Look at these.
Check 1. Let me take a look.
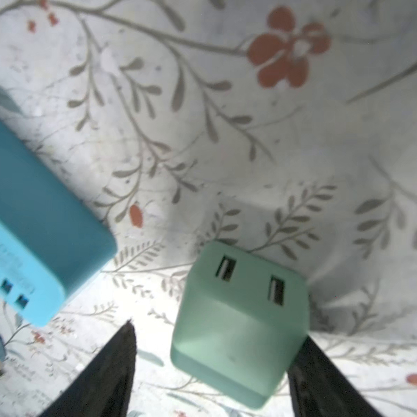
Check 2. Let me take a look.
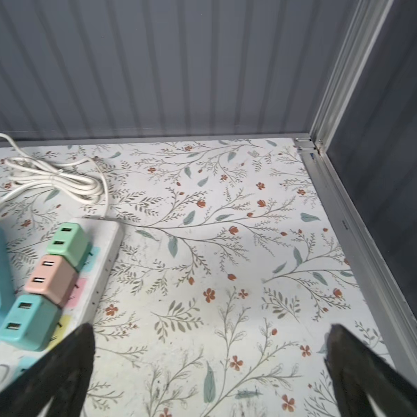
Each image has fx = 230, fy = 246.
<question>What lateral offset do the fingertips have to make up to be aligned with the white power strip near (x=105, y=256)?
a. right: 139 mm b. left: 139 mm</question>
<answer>b</answer>
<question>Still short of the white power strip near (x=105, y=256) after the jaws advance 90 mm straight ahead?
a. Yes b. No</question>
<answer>a</answer>
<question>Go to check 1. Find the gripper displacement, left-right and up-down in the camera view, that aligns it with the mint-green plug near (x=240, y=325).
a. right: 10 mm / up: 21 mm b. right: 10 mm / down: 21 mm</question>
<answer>a</answer>
